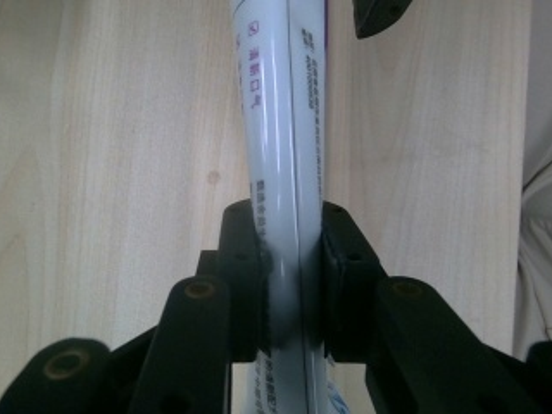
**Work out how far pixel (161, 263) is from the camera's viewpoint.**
Depth: 17.1cm.

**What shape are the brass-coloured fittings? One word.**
Round

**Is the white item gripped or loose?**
Gripped between the jaws

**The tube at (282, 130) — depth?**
I'd say 7.8cm.

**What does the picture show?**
A black gripper holds a white tube with purple and dark printed characters over a light wood-grain surface.

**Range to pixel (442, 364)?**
Close to 5.5cm.

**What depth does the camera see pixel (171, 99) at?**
It's roughly 17.4cm from the lens.

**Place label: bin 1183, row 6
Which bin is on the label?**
Bin 1183

